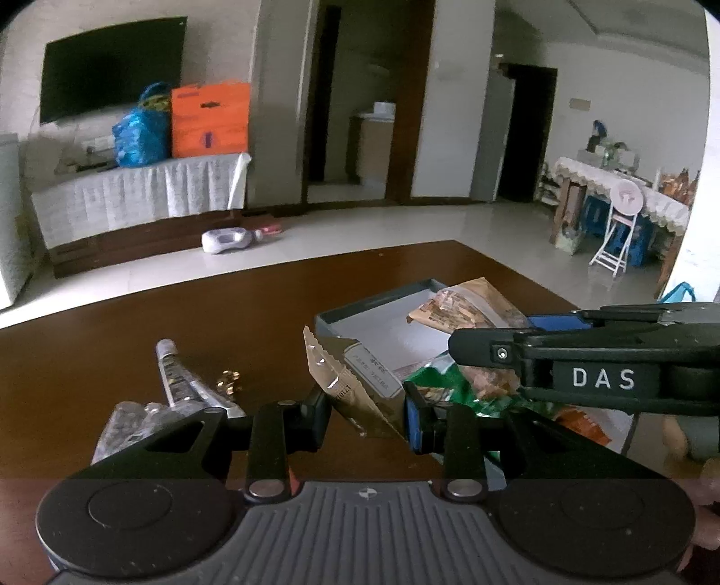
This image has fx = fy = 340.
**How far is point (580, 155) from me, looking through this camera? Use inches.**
117.0 in

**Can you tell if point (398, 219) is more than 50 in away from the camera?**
yes

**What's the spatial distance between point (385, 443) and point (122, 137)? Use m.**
1.823 m

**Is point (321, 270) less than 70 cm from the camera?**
yes

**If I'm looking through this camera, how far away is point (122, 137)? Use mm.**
1189 mm

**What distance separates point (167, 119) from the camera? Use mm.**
1282 mm

